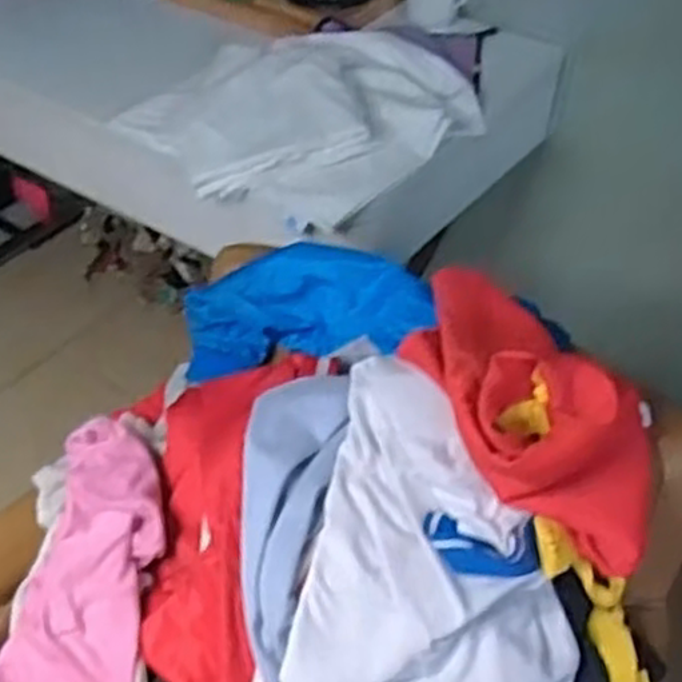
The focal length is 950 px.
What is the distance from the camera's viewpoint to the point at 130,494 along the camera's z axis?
931 millimetres

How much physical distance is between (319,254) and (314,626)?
402 mm

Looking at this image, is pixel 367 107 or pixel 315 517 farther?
pixel 367 107

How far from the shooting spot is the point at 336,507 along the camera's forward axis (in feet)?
2.728

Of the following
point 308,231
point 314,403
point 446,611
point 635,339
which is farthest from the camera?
point 635,339

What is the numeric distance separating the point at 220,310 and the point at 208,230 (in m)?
0.273

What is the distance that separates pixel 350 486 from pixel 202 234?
0.575 m

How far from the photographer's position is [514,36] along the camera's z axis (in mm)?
1598

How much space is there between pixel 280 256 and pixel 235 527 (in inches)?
12.30

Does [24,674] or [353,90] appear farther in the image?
[353,90]

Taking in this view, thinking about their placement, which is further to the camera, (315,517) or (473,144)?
(473,144)

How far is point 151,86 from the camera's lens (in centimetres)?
169.7

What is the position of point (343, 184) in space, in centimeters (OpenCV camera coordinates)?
(0.1, -20.1, 128.3)

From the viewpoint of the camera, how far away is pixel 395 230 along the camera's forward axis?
4.382 feet

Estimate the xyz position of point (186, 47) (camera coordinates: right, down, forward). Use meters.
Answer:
(-0.268, -0.497, 1.688)

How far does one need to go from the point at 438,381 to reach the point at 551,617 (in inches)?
9.27

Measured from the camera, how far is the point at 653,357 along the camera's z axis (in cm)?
177.1

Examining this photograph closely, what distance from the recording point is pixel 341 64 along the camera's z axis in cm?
143.3

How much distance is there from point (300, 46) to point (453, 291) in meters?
0.653

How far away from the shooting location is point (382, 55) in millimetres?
1444

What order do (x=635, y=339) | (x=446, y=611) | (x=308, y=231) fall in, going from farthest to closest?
(x=635, y=339), (x=308, y=231), (x=446, y=611)

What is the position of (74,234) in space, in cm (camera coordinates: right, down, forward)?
(-68.0, -26.8, 242.2)

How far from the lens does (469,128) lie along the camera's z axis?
4.560 feet
